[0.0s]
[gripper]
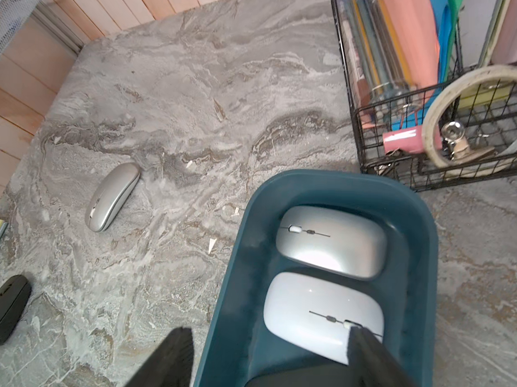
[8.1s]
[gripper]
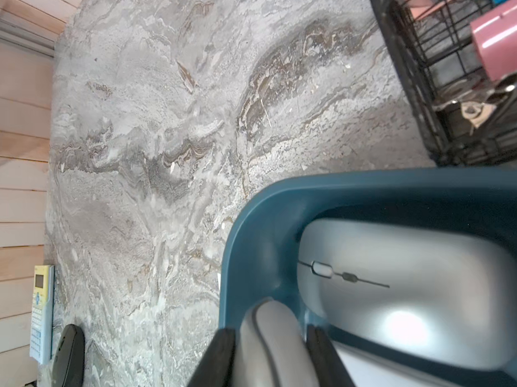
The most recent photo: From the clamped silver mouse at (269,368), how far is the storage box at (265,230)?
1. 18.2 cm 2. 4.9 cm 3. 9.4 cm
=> 3
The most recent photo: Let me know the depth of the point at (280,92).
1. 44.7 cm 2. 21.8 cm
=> 2
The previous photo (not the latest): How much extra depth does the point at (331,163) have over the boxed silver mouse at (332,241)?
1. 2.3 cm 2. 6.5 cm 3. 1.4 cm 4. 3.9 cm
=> 2
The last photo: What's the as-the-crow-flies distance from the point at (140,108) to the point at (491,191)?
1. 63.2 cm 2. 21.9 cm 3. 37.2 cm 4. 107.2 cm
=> 3
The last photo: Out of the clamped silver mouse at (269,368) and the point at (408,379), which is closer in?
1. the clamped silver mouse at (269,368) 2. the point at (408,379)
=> 1
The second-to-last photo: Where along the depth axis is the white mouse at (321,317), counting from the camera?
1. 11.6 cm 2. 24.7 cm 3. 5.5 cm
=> 2
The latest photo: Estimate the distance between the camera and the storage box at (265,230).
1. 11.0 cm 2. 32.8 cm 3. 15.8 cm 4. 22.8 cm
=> 3
